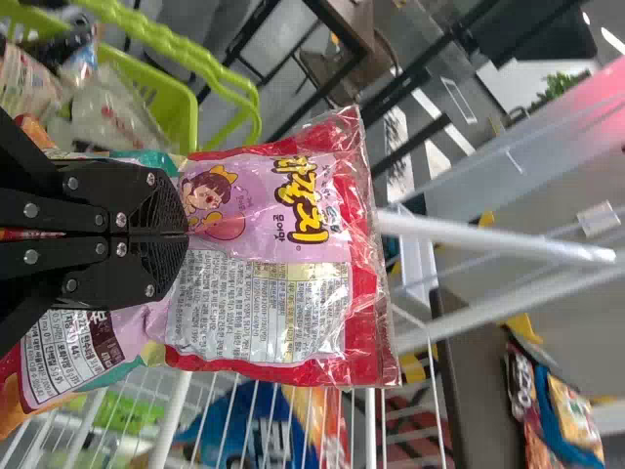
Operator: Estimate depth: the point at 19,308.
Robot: I'd estimate 10.1 centimeters.
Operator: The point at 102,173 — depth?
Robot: About 12.5 centimeters.
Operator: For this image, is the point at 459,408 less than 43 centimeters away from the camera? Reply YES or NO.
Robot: NO
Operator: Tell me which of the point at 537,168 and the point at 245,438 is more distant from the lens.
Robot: The point at 537,168 is the more distant one.
